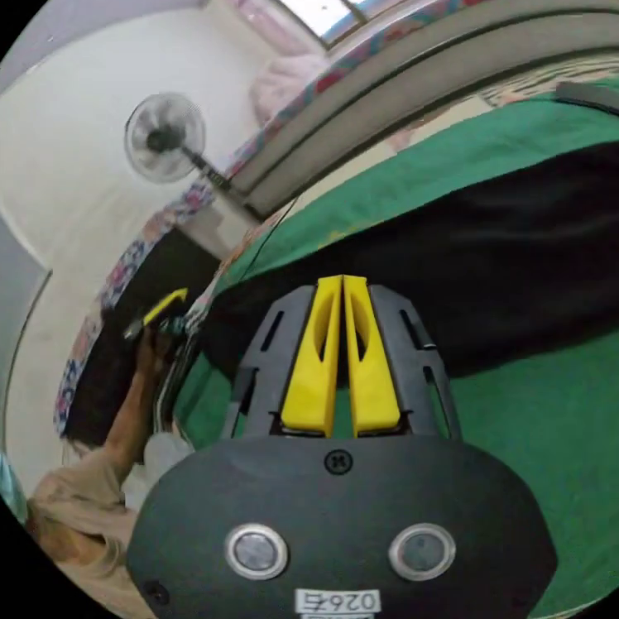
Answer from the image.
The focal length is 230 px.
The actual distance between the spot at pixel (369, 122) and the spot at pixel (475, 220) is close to 129.2 centimetres.
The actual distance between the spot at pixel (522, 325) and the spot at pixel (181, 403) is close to 111.4 centimetres.
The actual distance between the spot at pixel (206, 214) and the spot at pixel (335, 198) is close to 151.6 centimetres.
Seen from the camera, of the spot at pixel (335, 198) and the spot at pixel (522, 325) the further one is the spot at pixel (335, 198).
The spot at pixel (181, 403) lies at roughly 88.4 centimetres from the camera.
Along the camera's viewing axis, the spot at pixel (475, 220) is 26.8 centimetres out.
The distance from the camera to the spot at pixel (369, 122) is 108.2 centimetres.
